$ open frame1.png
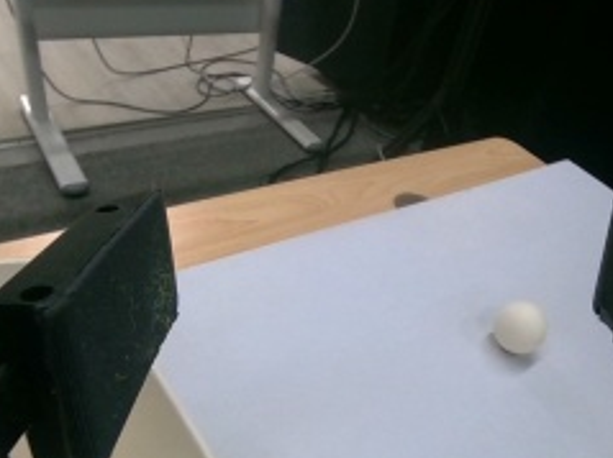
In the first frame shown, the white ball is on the right.
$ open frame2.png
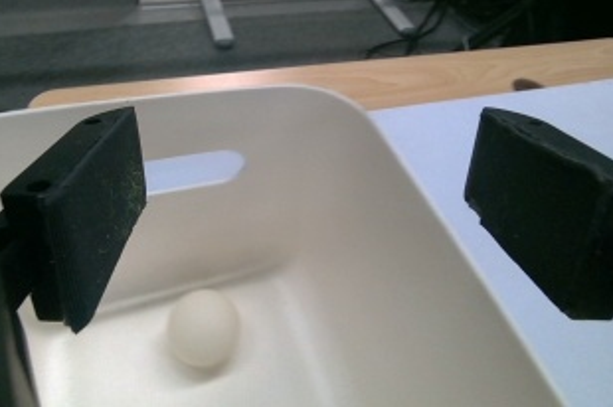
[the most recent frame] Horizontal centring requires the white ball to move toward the right.
